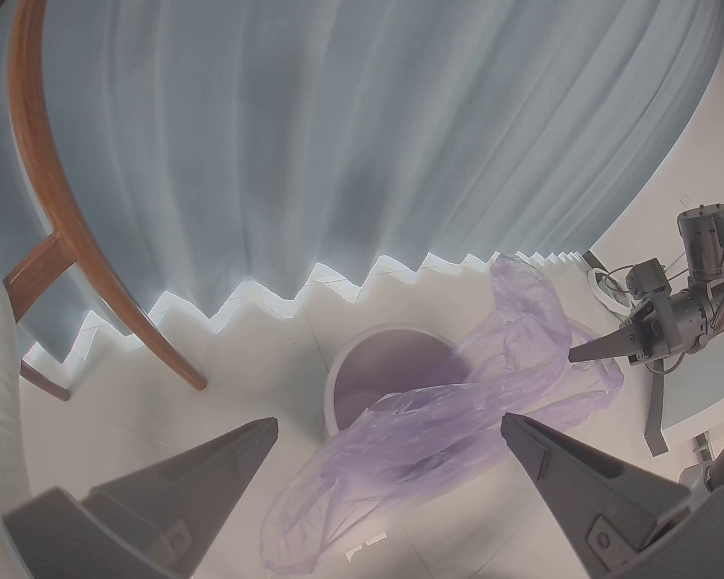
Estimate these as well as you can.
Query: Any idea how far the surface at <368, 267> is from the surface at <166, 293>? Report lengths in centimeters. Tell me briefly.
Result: About 53.0 centimetres.
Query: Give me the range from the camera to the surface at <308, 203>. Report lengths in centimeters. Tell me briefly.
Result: Somewhere near 43.6 centimetres.
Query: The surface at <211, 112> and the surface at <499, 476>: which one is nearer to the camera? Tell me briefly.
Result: Looks like the surface at <211, 112>.
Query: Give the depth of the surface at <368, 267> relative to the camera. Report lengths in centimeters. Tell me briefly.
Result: It's about 63.1 centimetres away.
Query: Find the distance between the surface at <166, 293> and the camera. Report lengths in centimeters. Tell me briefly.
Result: I'd estimate 52.3 centimetres.
